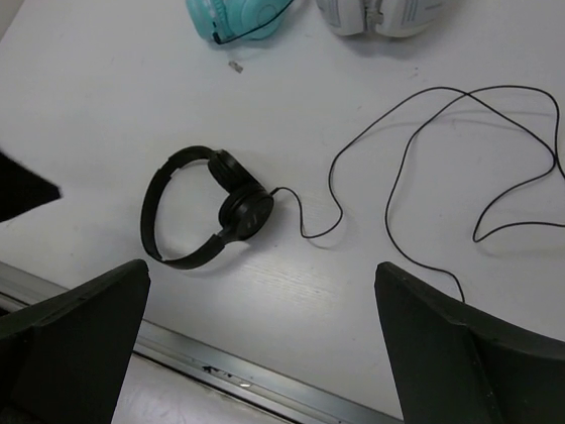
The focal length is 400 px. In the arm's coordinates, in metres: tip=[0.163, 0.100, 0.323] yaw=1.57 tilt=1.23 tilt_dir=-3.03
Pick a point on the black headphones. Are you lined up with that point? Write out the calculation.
Black headphones: pixel (244, 211)
Where the gripper would land, going straight down: (354, 328)
Error right in the image ≈ -0.106 m
Error up in the image ≈ 0.123 m
Image right, in the arm's axes = (cos(yaw), sin(yaw)) = (cos(1.57), sin(1.57)) = (0.001, 1.000)
Image up, in the arm's axes = (-sin(yaw), cos(yaw)) = (-1.000, 0.001)
Move = error right × image right + error up × image up = -0.106 × (0.001, 1.000) + 0.123 × (-1.000, 0.001) = (-0.123, -0.106) m
New position = tip + move = (0.163, 0.100) + (-0.123, -0.106) = (0.040, -0.006) m
Length of the move = √((-0.123)² + (-0.106)²) = 0.162 m
Lined up (within 0.02 m)? 0.162 ≥ 0.02, so no
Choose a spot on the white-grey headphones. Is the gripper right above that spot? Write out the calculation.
White-grey headphones: pixel (398, 8)
Where the gripper would land, going straight down: (354, 328)
Error right in the image ≈ 0.081 m
Error up in the image ≈ 0.349 m
Image right, in the arm's axes = (cos(yaw), sin(yaw)) = (cos(1.57), sin(1.57)) = (0.001, 1.000)
Image up, in the arm's axes = (-sin(yaw), cos(yaw)) = (-1.000, 0.001)
Move = error right × image right + error up × image up = 0.081 × (0.001, 1.000) + 0.349 × (-1.000, 0.001) = (-0.349, 0.081) m
New position = tip + move = (0.163, 0.100) + (-0.349, 0.081) = (-0.186, 0.181) m
Length of the move = √((-0.349)² + 0.081²) = 0.358 m
Lined up (within 0.02 m)? 0.358 ≥ 0.02, so no
